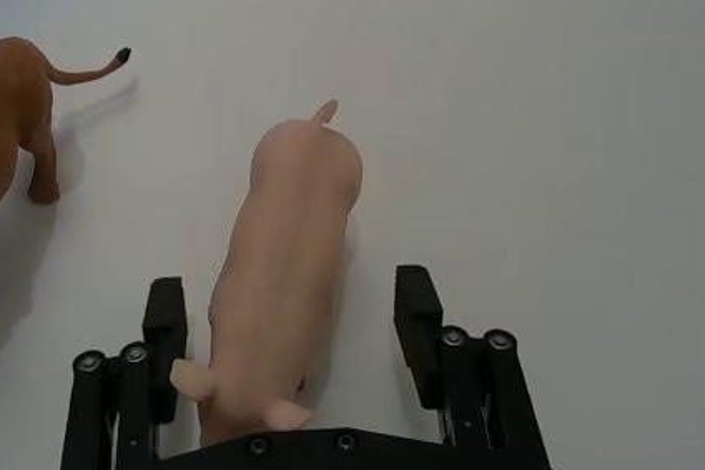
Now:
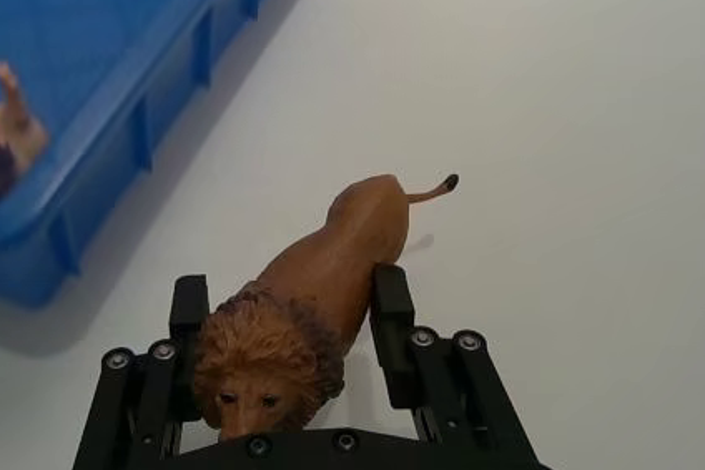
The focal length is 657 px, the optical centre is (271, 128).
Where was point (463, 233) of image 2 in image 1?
[212, 59]
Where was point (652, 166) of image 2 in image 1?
out of view
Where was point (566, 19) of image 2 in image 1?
out of view
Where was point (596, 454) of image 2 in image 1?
[357, 225]
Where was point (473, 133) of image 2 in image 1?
out of view
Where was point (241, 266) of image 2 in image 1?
out of view
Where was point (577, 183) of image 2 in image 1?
out of view
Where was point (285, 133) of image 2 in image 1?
[16, 6]
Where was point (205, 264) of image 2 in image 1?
out of view
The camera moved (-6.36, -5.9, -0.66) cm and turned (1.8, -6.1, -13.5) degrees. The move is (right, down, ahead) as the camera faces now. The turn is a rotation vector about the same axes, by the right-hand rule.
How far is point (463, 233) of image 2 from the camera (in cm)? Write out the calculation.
In image 1: (212, 59)
Lens distortion: small
Without the rotation = (212, 59) rotated by (-1.8, 6.1, 13.5) degrees = (297, 76)
Disparity in x = 297 - 463 = -166 px
Pixels from centre = 297 - 271 = 26 px
Depth = (focal length * move right - pixels from centre * move ahead) / disparity = (657 * (-6.36) - 26 * (-0.66)) / (-166) = (-4178.52 - (-17.16)) / (-166) = -4161.36 / (-166) = 25.1 cm
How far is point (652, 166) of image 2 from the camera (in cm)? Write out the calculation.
In image 1: out of view, so can't triangulate
Depth by eye: about 28.1 cm
